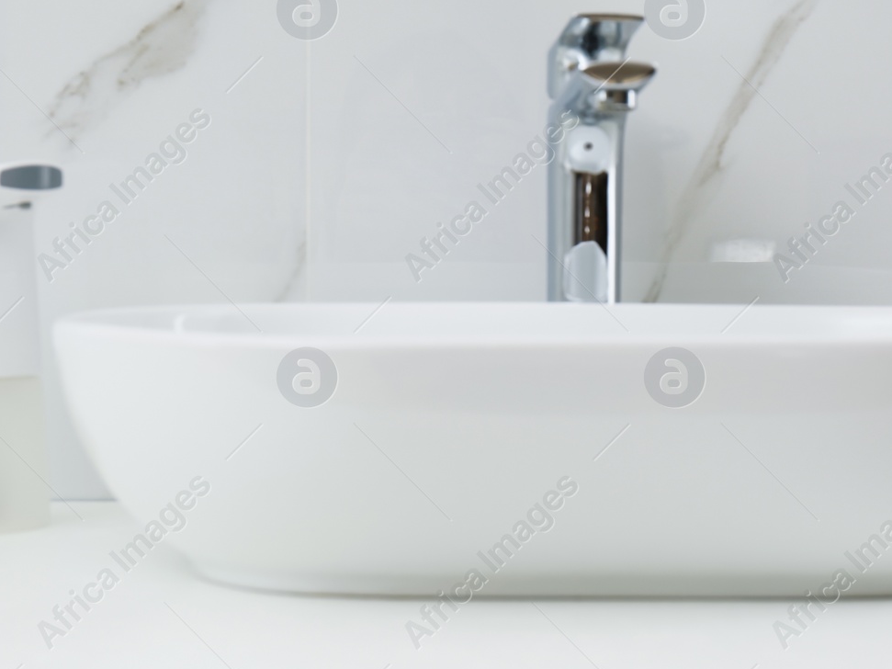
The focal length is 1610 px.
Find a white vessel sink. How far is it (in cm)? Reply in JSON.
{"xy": [599, 442], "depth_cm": 65.1}
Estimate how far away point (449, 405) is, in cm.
65.1
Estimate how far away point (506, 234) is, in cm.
95.6
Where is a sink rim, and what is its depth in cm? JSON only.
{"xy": [605, 323], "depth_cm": 88.2}
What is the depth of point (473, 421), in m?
0.652
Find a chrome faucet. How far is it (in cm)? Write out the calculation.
Location: (589, 153)
Endpoints: (580, 300), (598, 15)
Size in the image = sqrt((598 - 580)**2 + (300 - 15)**2) = 286 px
True size ~ 16.1 cm
Distance from the camera = focal length * true size / size in the image = 1610 * 16.1 / 286 = 90.6 cm
